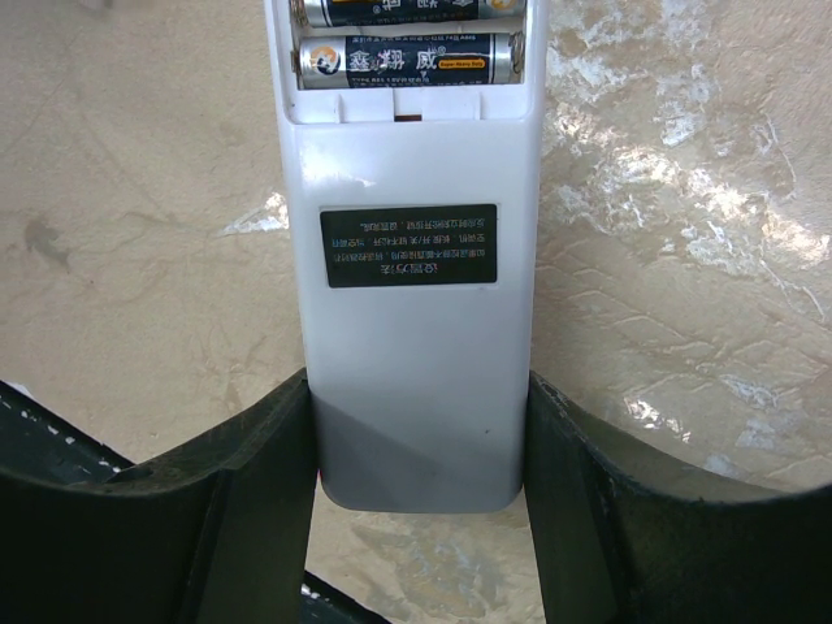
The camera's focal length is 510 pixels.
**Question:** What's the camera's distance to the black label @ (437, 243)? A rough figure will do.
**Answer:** approximately 4 inches

